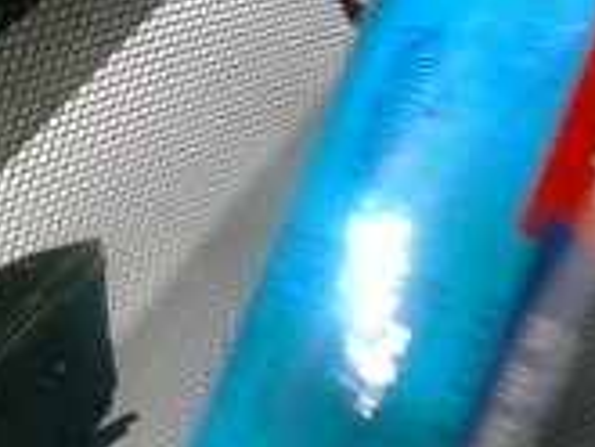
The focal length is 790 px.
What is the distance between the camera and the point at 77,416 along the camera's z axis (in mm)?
84

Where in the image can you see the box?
(423, 268)

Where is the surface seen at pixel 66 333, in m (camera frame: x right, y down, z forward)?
(-0.023, 0.011, 0.081)

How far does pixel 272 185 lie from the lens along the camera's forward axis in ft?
0.915

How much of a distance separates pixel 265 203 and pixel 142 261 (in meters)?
0.048

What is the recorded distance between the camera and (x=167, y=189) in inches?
11.49

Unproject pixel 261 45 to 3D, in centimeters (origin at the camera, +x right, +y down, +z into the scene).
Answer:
(-1.3, -6.9, 30.7)

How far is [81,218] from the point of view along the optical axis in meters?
0.298

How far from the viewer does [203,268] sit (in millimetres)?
272

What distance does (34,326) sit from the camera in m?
0.075

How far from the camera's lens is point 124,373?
10.33 inches

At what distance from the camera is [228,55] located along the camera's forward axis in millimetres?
309
